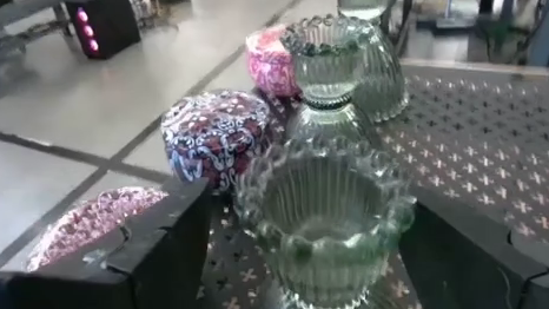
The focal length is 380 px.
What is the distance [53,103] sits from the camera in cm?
254.2

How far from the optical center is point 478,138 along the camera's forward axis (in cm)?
22.1

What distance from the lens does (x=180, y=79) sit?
260.3 cm

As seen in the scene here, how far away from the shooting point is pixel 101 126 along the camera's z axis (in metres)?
2.238

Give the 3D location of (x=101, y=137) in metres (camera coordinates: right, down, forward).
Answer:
(-0.980, -0.098, 2.144)

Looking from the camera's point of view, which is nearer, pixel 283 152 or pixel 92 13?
pixel 283 152

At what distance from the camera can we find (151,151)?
198.5 centimetres

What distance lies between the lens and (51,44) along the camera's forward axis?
3.507m

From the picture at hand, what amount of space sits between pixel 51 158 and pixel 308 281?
2.300 m

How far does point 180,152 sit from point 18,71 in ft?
11.855

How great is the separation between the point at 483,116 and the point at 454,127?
0.024 m

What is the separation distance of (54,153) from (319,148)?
7.595ft

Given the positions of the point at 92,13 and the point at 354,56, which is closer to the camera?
the point at 354,56

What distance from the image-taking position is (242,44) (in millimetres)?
2978

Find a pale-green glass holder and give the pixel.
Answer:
[324, 222]

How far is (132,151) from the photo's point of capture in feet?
6.575

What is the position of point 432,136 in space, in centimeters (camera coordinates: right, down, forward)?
(9.4, -1.1, 22.8)

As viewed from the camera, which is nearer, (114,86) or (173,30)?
(114,86)
